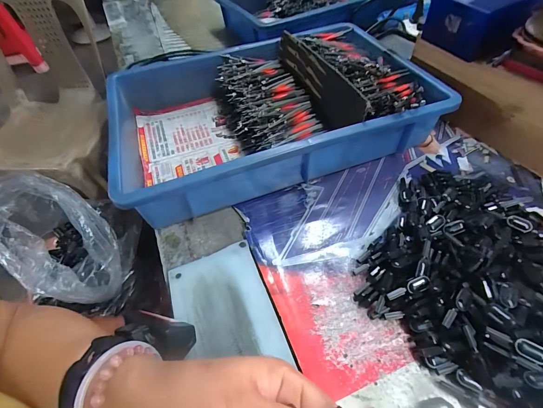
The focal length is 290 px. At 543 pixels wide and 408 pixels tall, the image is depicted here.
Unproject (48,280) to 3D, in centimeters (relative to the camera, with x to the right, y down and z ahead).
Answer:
(-29.8, 10.2, 38.7)

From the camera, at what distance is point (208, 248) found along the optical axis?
1.114 ft

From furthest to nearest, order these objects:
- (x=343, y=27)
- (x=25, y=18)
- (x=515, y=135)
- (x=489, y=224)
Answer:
(x=25, y=18) → (x=343, y=27) → (x=515, y=135) → (x=489, y=224)

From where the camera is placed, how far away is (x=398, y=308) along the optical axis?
278mm

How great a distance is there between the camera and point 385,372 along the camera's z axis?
253mm

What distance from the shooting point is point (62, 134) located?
96.2 cm

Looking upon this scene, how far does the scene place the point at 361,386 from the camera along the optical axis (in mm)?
248

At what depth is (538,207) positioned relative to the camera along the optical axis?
347 mm

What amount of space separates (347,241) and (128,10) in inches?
41.36

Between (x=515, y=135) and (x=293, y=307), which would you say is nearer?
(x=293, y=307)

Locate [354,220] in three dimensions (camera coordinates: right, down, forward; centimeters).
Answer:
(10.2, 2.0, 35.8)

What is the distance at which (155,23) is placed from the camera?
0.835m

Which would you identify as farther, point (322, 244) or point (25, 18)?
point (25, 18)

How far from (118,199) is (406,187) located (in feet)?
1.116

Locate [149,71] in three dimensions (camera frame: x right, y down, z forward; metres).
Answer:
(-0.200, -0.216, 0.476)

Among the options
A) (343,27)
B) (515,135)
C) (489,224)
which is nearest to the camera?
(489,224)

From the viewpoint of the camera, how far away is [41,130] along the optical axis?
3.228ft

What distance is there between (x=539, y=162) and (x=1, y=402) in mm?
592

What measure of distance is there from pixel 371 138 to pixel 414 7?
46.6 cm

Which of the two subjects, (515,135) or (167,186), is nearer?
(167,186)

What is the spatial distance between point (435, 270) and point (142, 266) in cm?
44.5

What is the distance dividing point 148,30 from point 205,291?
2.686ft

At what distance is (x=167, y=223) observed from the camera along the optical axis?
0.355 metres
